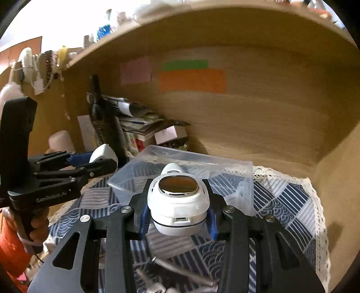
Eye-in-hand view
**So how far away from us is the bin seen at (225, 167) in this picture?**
Roughly 300 mm.

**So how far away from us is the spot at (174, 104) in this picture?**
Roughly 408 mm.

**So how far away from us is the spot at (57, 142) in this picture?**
Roughly 303 mm.

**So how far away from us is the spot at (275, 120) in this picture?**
Roughly 285 mm.

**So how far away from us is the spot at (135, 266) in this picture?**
Roughly 158 mm.

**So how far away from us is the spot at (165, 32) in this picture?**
Roughly 171 mm.

